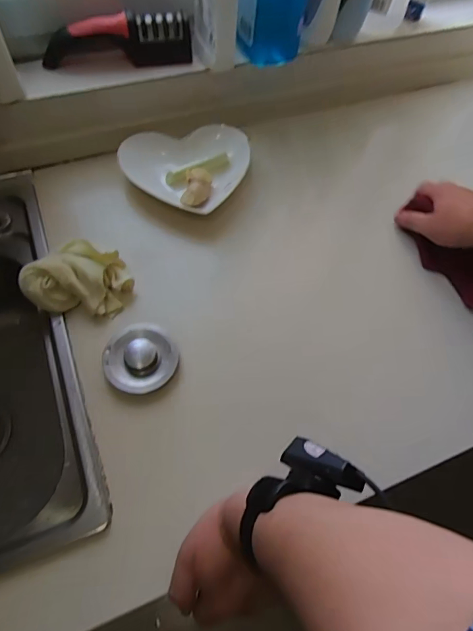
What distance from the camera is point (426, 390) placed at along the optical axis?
1.597ft

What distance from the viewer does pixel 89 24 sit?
0.556m

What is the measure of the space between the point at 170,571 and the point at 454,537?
265 mm

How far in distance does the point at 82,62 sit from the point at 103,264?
0.327 m

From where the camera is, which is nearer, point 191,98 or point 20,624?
point 20,624

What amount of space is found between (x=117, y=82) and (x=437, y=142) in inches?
24.31

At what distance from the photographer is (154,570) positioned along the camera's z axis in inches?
14.76

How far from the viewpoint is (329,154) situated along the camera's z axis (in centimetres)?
82.6

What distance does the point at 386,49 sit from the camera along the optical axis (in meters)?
0.702

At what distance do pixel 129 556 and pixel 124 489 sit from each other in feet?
0.193

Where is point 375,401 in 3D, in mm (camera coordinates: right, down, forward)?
(167, 103, 494)

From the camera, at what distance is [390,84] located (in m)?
0.748

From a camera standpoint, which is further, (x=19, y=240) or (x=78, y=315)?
(x=19, y=240)

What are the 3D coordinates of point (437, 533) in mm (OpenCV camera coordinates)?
(108, 117, 220)

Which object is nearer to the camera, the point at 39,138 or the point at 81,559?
the point at 81,559

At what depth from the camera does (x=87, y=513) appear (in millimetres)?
391

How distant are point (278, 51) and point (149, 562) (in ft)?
2.240

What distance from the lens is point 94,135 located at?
0.614 metres

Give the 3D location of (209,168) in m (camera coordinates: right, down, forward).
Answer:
(-0.041, -0.220, 0.615)

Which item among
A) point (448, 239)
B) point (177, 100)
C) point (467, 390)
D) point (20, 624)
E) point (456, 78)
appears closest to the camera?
point (20, 624)

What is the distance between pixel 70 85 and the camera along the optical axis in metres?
0.566

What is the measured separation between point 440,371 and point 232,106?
50.9cm

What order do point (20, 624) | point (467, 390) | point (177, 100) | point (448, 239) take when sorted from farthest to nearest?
point (177, 100), point (448, 239), point (467, 390), point (20, 624)
